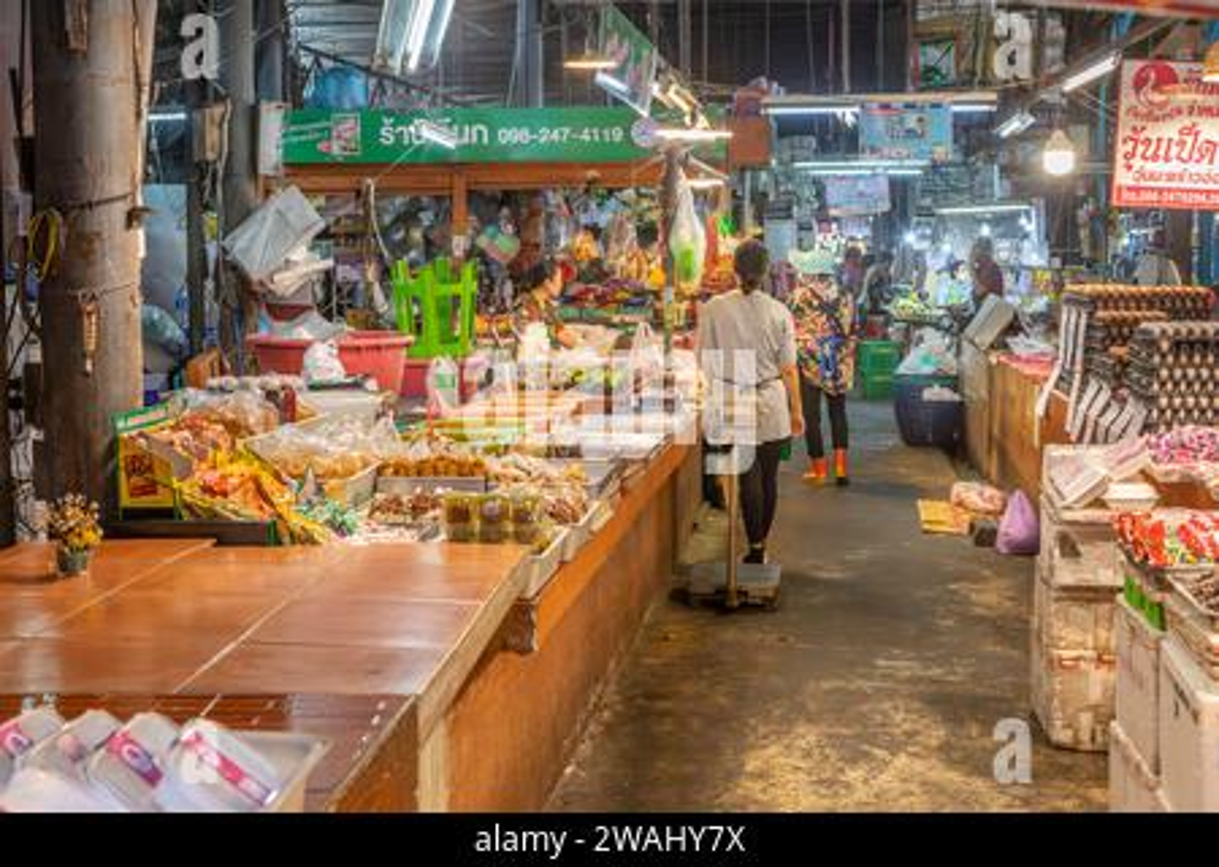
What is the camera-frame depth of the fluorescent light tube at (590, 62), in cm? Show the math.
Edges: (563, 62), (617, 62)
Physical span across the view ≈ 37.4 cm
Span in the image = 617 - 563 = 54 px
Focal length ≈ 1490 px
Depth = focal length × physical span / span in the image = 1490 × 37.4 / 54 = 1032.0 cm
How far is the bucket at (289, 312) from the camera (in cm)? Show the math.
Edges: (265, 309), (314, 309)
Physical span across the view ≈ 29.9 cm
Span in the image = 314 - 265 = 49 px
Depth = focal length × physical span / span in the image = 1490 × 29.9 / 49 = 909.2 cm
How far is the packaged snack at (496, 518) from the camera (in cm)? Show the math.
Edges: (494, 494), (494, 543)
Physical span across the view ≈ 15.6 cm
Span in the image = 543 - 494 = 49 px
Depth = focal length × physical span / span in the image = 1490 × 15.6 / 49 = 474.4 cm
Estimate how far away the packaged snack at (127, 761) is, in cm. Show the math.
Edges: (150, 711), (122, 808)
Physical span across the view ≈ 12.8 cm
Span in the image = √((150 - 122)² + (808 - 711)²) = 101 px
Depth = focal length × physical span / span in the image = 1490 × 12.8 / 101 = 188.8 cm
